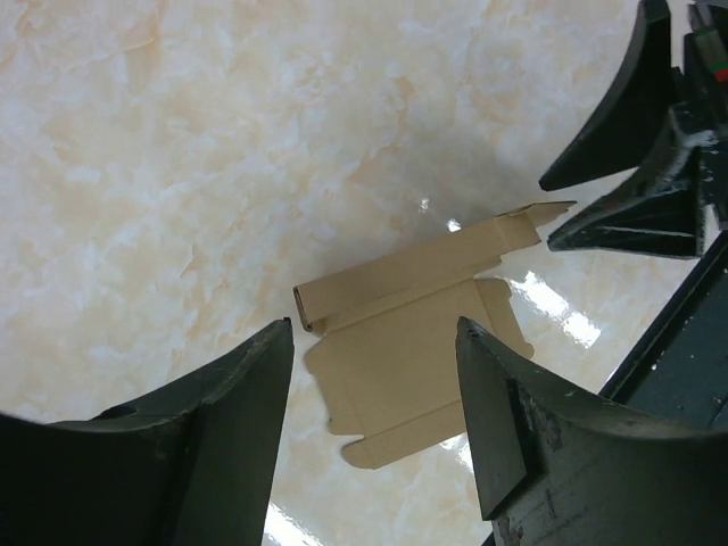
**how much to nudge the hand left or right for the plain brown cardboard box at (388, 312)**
It's 1.2 cm right.

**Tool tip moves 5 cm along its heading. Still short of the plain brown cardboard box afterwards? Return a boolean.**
True

